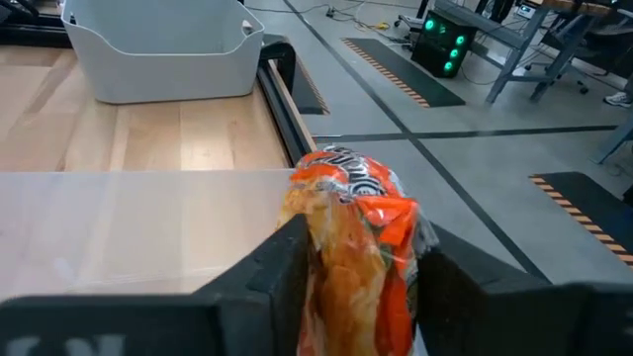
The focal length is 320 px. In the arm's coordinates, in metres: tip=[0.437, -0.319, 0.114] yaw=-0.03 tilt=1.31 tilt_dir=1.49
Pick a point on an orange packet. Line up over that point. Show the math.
Orange packet: pixel (355, 232)
Going straight down, the gripper lands at: (346, 231)
Gap right in the image ≈ -0.004 m
Gap up in the image ≈ -0.019 m
Image right, in the arm's axes = (cos(yaw), sin(yaw)) = (cos(-0.03), sin(-0.03)) = (1.000, -0.030)
Image up, in the arm's axes = (-sin(yaw), cos(yaw)) = (0.030, 1.000)
Move = gap right * image right + gap up * image up = -0.004 * (1.000, -0.030) + (-0.019) * (0.030, 1.000) = (-0.005, -0.019) m
Target = tip + move = (0.437, -0.319) + (-0.005, -0.019) = (0.432, -0.338) m
Length of the move = sqrt((-0.005)^2 + (-0.019)^2) = 0.01965 m
Already lined up (within 0.02 m)? 0.01965 < 0.02, so yes
